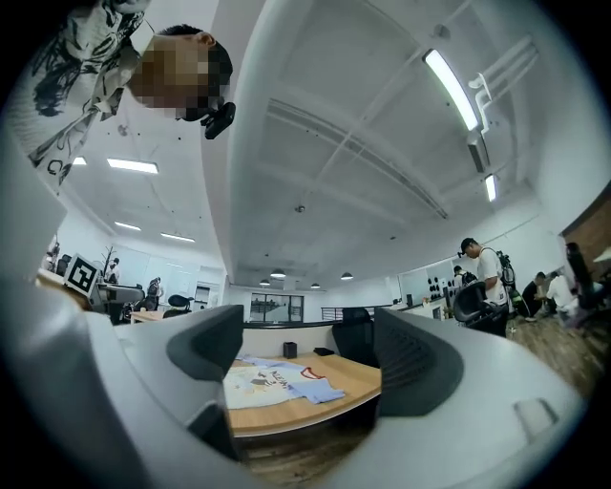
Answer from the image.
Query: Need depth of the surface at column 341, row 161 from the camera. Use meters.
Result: 2.47
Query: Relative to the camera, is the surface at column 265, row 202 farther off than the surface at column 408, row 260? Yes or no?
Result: no
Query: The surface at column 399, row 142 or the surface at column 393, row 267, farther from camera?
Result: surface at column 393, row 267
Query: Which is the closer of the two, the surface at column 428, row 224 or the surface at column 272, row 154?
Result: surface at column 272, row 154
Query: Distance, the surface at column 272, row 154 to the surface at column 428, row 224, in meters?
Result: 5.25
